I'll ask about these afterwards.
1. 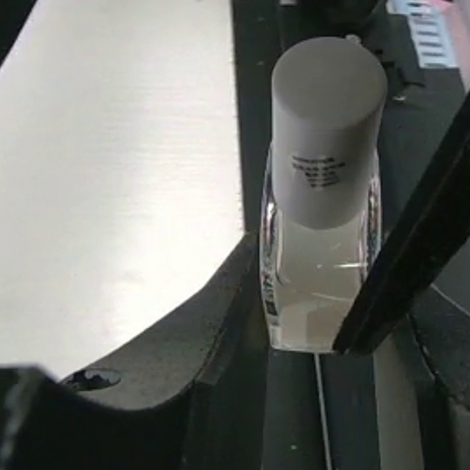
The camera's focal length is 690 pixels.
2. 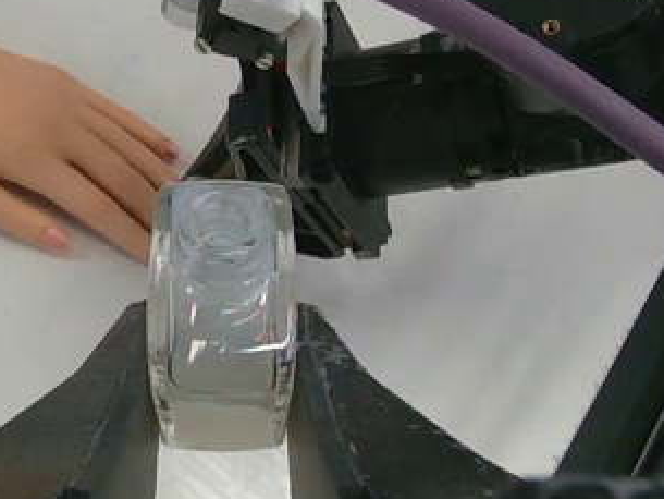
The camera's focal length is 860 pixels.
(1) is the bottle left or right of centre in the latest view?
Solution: left
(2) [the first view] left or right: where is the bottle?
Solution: right
